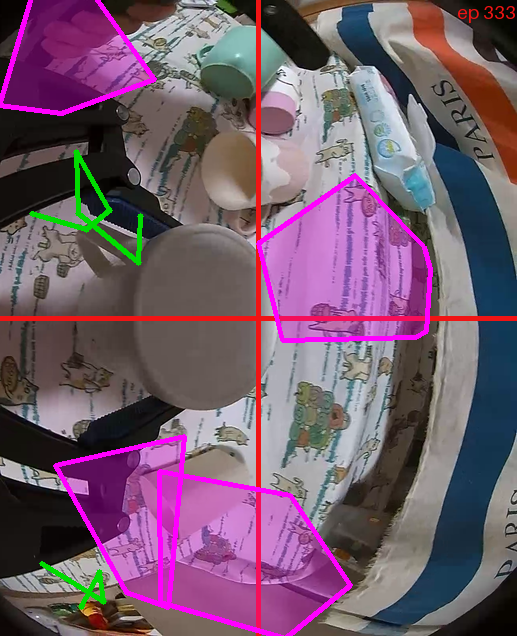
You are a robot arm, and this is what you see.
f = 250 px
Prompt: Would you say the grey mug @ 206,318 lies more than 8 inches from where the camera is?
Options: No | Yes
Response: No

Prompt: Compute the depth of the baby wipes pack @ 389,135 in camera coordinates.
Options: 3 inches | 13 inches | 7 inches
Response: 7 inches

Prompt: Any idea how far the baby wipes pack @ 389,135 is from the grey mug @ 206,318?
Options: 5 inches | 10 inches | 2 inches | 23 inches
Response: 10 inches

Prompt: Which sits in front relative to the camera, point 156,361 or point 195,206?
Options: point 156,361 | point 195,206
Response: point 156,361

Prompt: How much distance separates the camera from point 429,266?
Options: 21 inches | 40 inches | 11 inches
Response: 11 inches

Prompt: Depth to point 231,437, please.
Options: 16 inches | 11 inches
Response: 11 inches

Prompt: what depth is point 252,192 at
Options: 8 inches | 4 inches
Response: 8 inches

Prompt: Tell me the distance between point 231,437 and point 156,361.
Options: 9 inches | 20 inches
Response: 9 inches

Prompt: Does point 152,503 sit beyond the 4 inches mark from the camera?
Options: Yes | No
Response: Yes

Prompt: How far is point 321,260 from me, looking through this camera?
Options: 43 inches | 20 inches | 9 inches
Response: 9 inches

